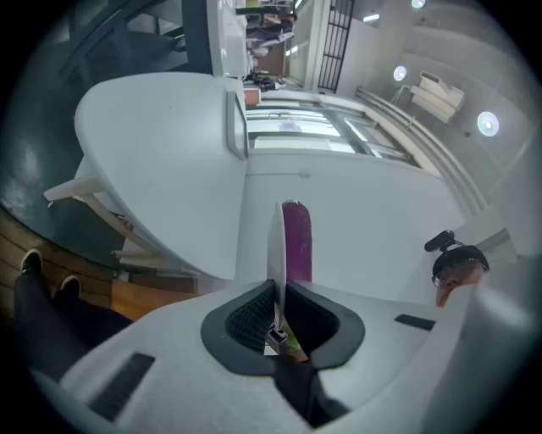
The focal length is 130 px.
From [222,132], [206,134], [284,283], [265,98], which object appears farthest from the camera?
[265,98]

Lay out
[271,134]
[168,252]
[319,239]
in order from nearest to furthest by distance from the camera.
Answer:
[168,252] < [319,239] < [271,134]

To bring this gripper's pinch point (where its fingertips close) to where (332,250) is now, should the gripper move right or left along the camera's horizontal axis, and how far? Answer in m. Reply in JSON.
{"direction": "right", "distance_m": 0.376}

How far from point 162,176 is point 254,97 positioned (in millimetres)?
3606

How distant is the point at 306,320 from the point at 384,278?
1027mm

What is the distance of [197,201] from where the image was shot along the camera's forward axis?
261mm

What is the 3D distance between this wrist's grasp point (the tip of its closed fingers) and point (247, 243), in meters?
0.694

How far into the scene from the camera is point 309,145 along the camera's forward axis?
1.791 m

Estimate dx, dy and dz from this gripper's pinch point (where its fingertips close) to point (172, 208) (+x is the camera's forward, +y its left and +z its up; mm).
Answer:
(67, 172, 65)

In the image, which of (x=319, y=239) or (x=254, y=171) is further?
(x=254, y=171)

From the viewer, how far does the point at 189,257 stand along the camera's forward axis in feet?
0.697

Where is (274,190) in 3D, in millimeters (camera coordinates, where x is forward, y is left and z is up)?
(972, -16, 193)

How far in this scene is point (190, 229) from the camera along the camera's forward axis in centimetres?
22.8

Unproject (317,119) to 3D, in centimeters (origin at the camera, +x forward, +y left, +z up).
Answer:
(238.2, -99.1, 213.0)

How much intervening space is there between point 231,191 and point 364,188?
1178mm

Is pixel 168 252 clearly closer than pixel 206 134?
Yes

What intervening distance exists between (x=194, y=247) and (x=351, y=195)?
3.784 ft

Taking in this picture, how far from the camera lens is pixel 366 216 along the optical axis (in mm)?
900

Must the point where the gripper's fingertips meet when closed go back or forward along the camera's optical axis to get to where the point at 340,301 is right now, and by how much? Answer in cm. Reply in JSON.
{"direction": "back", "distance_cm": 4.6}

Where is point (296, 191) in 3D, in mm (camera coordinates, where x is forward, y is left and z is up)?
(975, -188, 181)

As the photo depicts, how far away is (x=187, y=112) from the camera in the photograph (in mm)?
190

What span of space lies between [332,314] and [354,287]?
85.1 cm

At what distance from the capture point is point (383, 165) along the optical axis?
1.287 m

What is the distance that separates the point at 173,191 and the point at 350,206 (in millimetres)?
1094

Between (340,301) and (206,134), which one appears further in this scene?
(206,134)

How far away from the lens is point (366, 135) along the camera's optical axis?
2.656 m

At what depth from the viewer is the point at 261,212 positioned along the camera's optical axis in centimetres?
87.5
